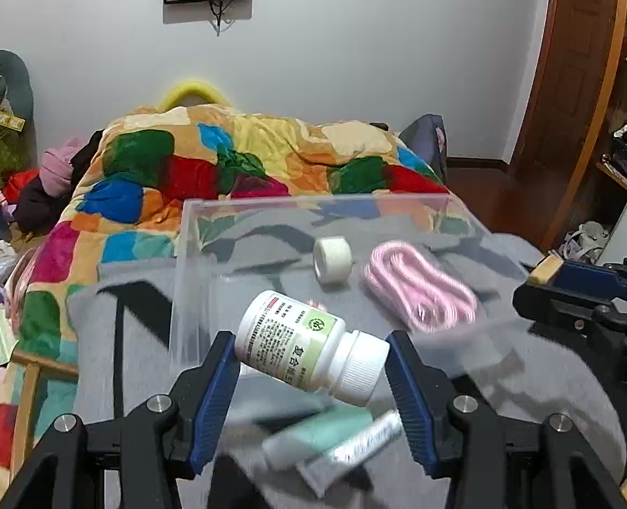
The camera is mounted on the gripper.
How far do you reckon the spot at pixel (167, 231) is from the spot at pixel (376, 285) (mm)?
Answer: 444 millimetres
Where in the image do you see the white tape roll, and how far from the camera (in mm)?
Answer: (333, 255), 283 millimetres
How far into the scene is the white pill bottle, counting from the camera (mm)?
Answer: 103 millimetres
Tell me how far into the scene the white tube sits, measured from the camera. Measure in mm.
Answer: 177 millimetres
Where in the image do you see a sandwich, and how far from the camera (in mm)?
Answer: There isn't a sandwich in this view.
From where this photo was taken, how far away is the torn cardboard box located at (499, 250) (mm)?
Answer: I don't see any torn cardboard box in this image.
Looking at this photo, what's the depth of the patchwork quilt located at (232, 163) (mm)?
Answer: 743 millimetres
